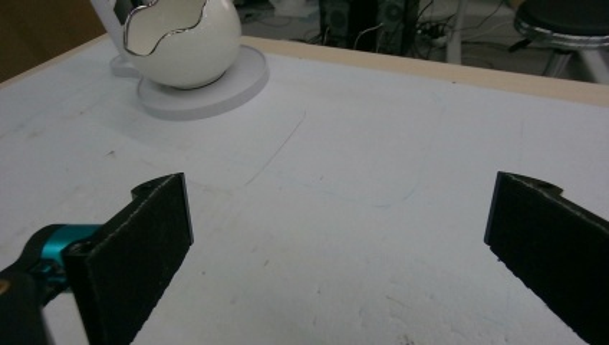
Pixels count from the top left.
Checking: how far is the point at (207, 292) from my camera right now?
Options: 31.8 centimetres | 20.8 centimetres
20.8 centimetres
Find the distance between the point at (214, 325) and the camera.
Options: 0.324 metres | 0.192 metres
0.192 metres
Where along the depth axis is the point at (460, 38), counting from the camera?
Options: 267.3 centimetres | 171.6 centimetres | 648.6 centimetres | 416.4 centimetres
171.6 centimetres
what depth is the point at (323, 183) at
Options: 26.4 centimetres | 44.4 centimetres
26.4 centimetres
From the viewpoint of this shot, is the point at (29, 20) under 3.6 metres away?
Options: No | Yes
Yes
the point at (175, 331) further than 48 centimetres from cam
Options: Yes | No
No
